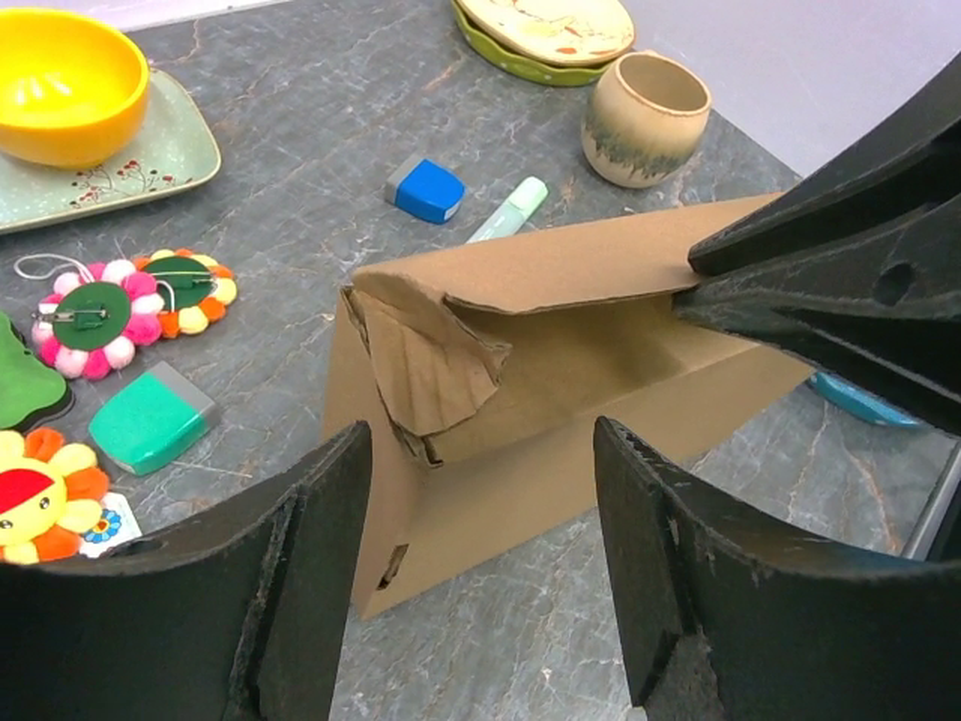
1. To centre the tan mug by extending the frame, which side should I extend, right or left?
right
2. If this photo were cropped to just its right half, would most of the tan mug survive the crop?
yes
